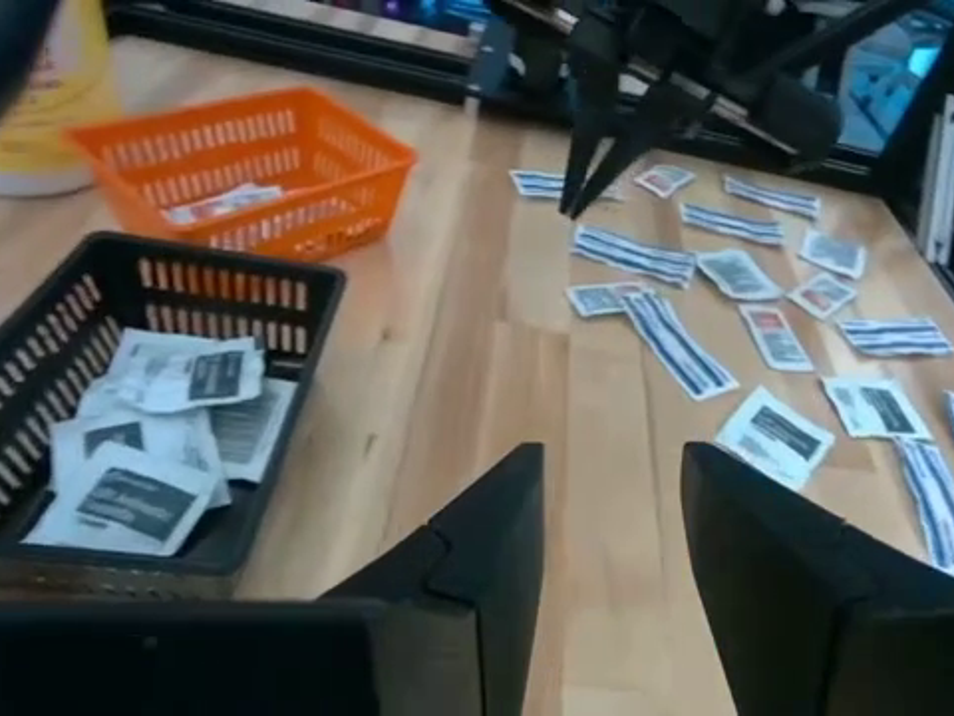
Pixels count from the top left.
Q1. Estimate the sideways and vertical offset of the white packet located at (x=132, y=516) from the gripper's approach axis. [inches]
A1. Left 6.7 in, down 3.2 in.

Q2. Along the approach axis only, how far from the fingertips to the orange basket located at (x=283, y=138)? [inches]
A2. 14.1 in.

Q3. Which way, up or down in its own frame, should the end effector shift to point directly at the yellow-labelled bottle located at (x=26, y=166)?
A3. Up.

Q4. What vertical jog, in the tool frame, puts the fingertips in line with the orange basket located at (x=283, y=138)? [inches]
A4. Up 2.0 in.

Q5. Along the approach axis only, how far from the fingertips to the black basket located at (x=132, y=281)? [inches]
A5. 7.6 in.

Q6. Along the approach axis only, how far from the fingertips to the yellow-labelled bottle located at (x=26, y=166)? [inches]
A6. 11.0 in.

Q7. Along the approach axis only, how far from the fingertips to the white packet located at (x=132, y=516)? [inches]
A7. 4.3 in.

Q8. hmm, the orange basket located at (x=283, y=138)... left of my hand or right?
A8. Left.

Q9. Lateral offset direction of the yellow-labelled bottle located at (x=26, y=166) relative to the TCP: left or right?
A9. Left.

